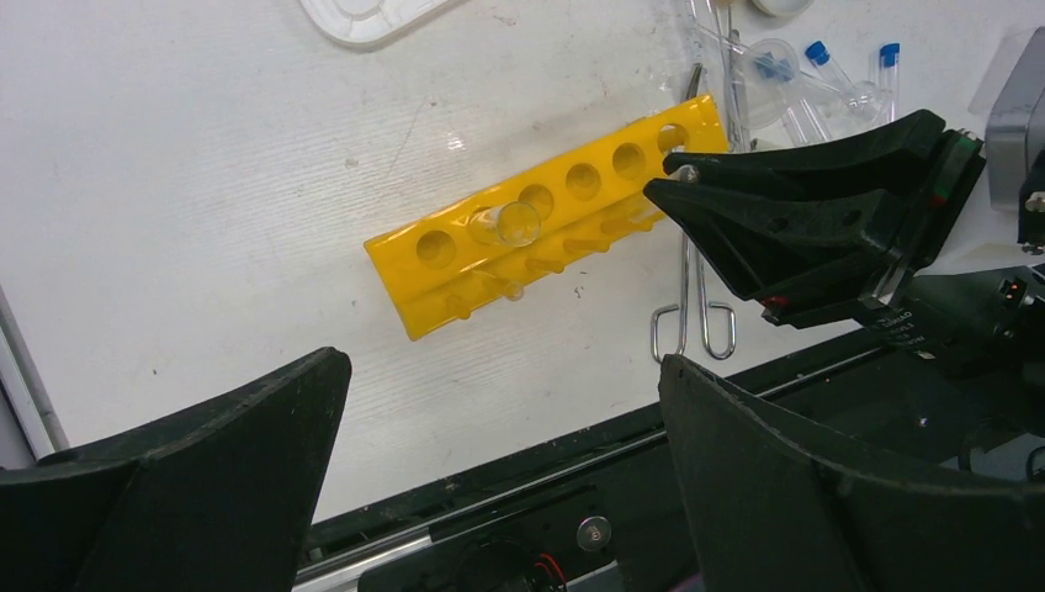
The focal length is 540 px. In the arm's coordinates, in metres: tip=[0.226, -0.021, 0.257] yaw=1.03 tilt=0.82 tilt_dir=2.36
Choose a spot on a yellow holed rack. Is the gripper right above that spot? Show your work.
Yellow holed rack: at (447, 274)
Going straight down, the gripper lands at: (441, 302)
Gap right in the image ≈ 0.002 m
Gap up in the image ≈ 0.019 m
Image right, in the arm's axes = (cos(yaw), sin(yaw)) = (cos(1.03), sin(1.03)) = (0.515, 0.857)
Image up, in the arm's axes = (-sin(yaw), cos(yaw)) = (-0.857, 0.515)
Move = gap right · image right + gap up · image up = 0.002 · (0.515, 0.857) + 0.019 · (-0.857, 0.515) = (-0.015, 0.011) m
New position = tip + move = (0.226, -0.021) + (-0.015, 0.011) = (0.211, -0.010) m
Distance to move = √((-0.015)² + 0.011²) = 0.019 m
Lined up (within 0.02 m)? 0.019 < 0.02, so yes
